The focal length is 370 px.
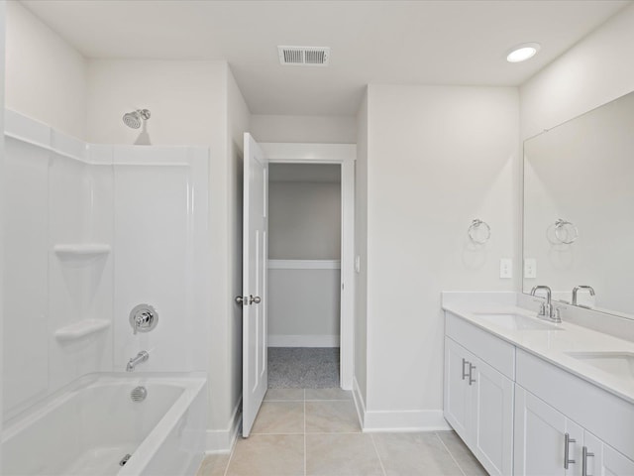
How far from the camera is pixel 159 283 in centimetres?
231

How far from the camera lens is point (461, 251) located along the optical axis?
260 cm

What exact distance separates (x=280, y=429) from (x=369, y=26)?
2593mm

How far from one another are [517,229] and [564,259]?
1.47ft

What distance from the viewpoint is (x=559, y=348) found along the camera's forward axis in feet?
5.35

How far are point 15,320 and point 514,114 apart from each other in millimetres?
3222

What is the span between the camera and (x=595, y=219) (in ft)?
6.55

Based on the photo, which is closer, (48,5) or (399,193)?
(48,5)

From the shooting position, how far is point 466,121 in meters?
2.60

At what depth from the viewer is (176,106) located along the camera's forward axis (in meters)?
2.34

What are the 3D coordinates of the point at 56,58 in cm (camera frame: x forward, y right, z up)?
(207, -146, 101)

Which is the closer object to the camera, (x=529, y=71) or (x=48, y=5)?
(x=48, y=5)

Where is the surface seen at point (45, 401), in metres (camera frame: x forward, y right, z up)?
(1.90, -1.41, -0.84)

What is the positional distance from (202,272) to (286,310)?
7.97 feet

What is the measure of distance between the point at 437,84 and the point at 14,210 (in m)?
2.61

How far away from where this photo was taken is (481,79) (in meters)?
2.51

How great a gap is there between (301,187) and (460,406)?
3.38 meters

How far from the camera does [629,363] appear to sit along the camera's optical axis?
63.1 inches

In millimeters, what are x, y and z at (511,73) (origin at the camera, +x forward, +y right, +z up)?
(2434, 1289, 1086)

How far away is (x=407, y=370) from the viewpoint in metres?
2.58
